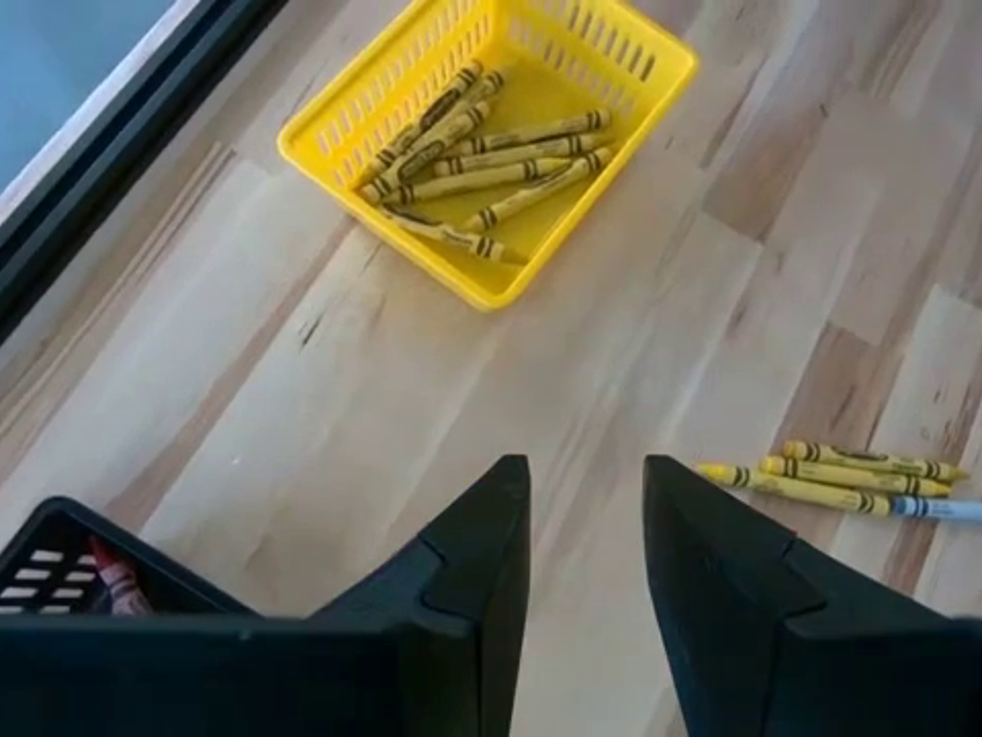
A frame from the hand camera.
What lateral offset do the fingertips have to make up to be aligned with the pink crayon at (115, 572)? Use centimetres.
16.4 centimetres to the left or so.
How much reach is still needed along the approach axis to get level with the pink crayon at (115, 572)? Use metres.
0.105 metres forward.
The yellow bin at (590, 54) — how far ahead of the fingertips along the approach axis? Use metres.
0.257 metres ahead.
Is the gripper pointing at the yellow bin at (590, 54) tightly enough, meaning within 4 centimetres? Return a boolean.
False
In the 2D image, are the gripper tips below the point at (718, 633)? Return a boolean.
False.
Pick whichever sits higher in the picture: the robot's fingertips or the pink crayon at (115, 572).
The robot's fingertips are higher in the picture.
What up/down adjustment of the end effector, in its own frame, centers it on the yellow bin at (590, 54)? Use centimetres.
Go 9.2 centimetres up.
